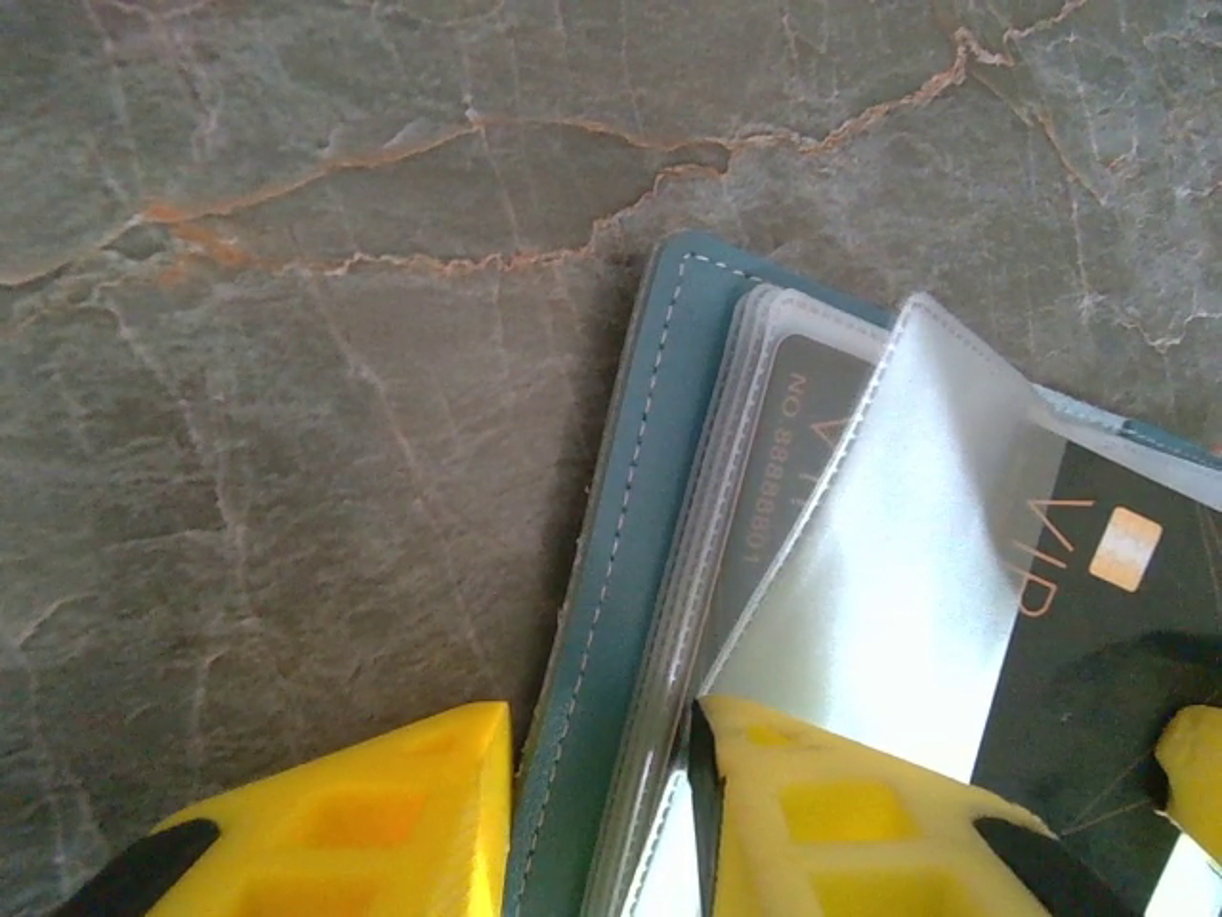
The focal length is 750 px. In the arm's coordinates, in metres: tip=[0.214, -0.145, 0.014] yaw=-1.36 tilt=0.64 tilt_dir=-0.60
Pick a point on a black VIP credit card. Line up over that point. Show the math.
Black VIP credit card: pixel (1117, 631)
Going straight down, the gripper lands at: (607, 735)
Error right in the image: about 0.106 m
Error up in the image: about 0.001 m
Image right, in the arm's axes = (cos(yaw), sin(yaw)) = (cos(-1.36), sin(-1.36)) = (0.209, -0.978)
Image up, in the arm's axes = (-sin(yaw), cos(yaw)) = (0.978, 0.209)
Move = error right * image right + error up * image up = 0.106 * (0.209, -0.978) + 0.001 * (0.978, 0.209) = (0.023, -0.103) m
New position = tip + move = (0.214, -0.145) + (0.023, -0.103) = (0.237, -0.248) m
Length of the move = sqrt(0.023^2 + (-0.103)^2) = 0.106 m
Lined up before moving (within 0.02 m)? 0.106 >= 0.02, so no
